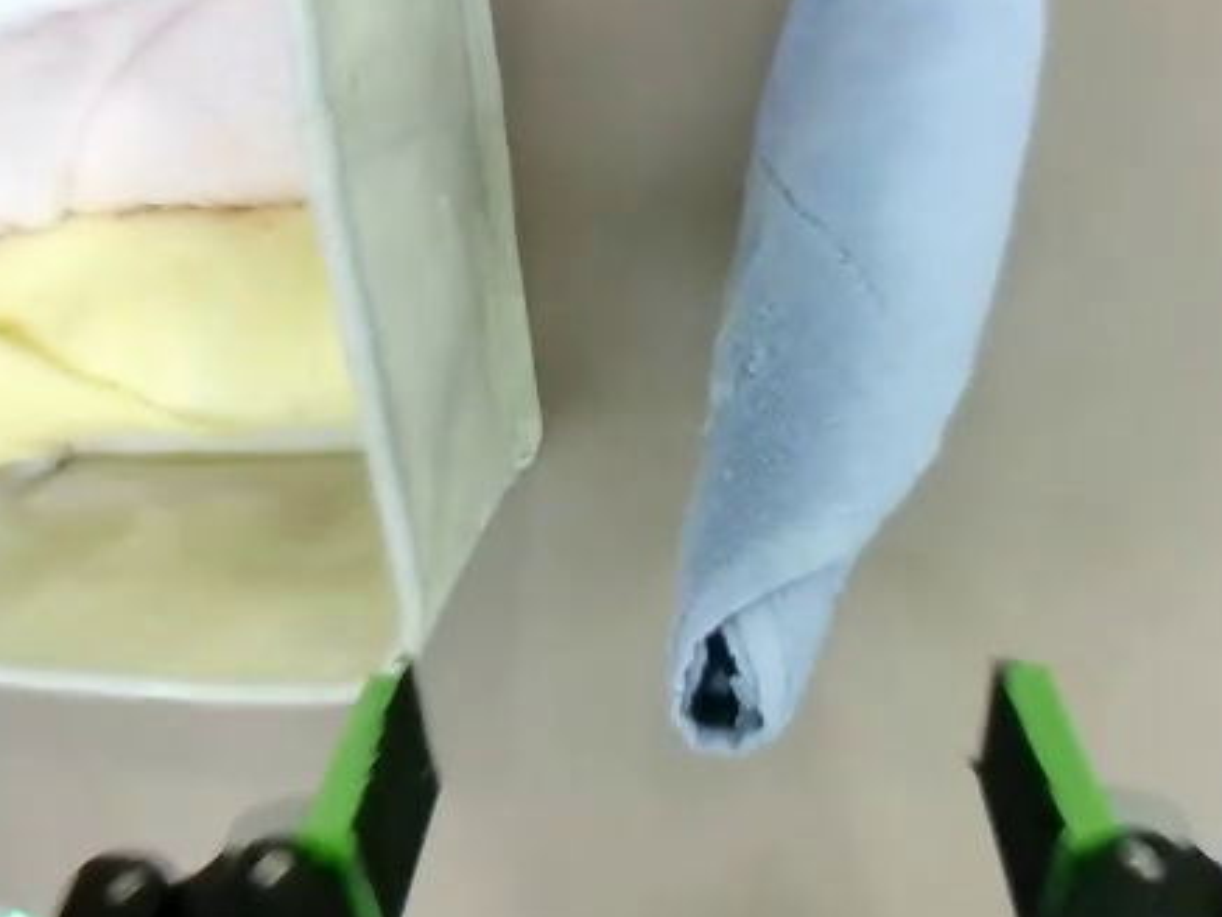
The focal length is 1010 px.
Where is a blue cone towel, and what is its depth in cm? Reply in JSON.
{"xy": [865, 280], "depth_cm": 21.8}
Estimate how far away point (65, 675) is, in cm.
26.0
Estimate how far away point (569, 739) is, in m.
0.430
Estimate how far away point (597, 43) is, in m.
0.321
